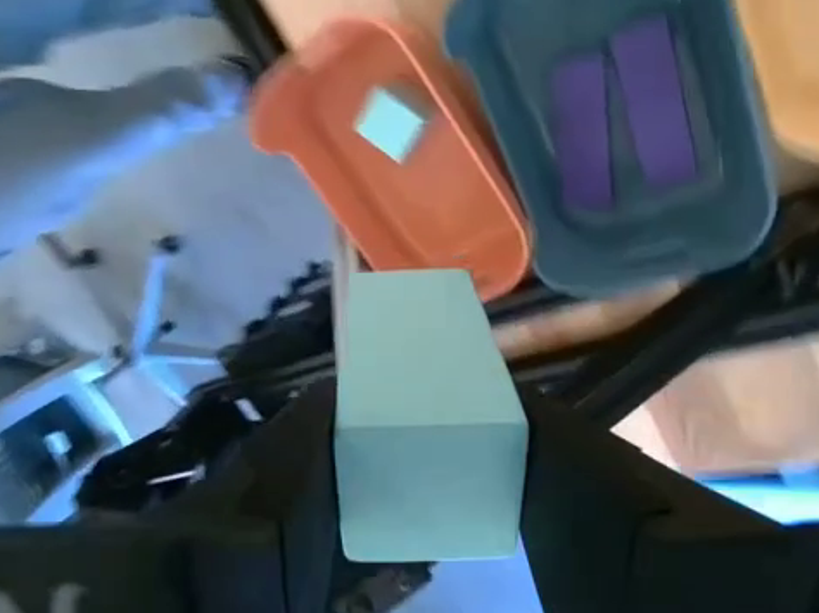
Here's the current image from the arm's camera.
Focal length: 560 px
Prompt: Which direction, right or left, should a viewer glance to move from the teal block at (x=432, y=430) over to the purple bar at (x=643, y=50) in this picture?
Response: right

Prompt: Would the purple bar be on the left or right hand side of a person facing the camera head-on?
Response: left

Prompt: To get the teal block at (x=432, y=430) sharp after focusing on the purple bar, would the focus have to move farther out?
Response: no

